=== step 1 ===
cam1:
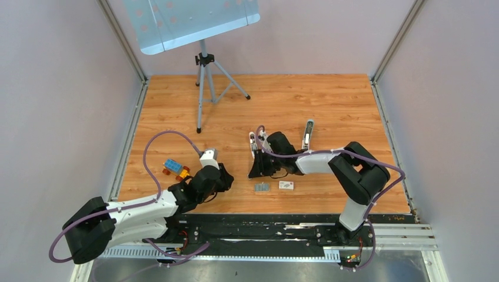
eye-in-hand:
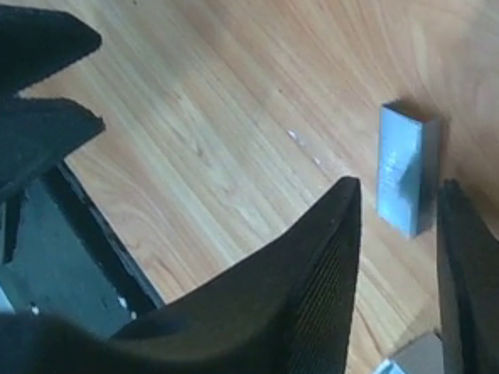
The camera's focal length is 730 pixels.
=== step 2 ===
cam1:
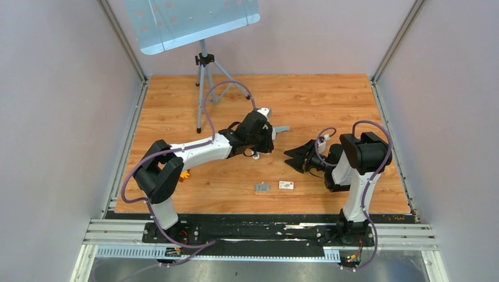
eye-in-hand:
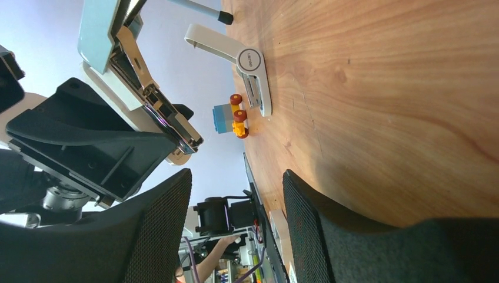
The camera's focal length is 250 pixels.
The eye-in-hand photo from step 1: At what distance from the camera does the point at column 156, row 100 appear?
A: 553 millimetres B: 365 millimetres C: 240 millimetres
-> C
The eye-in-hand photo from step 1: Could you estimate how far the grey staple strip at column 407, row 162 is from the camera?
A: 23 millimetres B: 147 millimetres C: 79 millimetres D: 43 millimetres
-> B
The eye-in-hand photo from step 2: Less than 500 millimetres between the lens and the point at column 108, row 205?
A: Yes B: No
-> A
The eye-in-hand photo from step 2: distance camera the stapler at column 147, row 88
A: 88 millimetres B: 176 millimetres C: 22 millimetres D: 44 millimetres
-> B
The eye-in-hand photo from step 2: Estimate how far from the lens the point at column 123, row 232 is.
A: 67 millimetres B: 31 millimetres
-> A
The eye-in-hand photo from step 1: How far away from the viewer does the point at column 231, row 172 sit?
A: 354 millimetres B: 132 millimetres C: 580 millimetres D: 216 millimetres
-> D
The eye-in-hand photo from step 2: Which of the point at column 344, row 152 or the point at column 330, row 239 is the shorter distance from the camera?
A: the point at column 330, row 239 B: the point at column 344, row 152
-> A
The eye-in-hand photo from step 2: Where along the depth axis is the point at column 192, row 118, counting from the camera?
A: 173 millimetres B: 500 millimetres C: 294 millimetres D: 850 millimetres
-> D
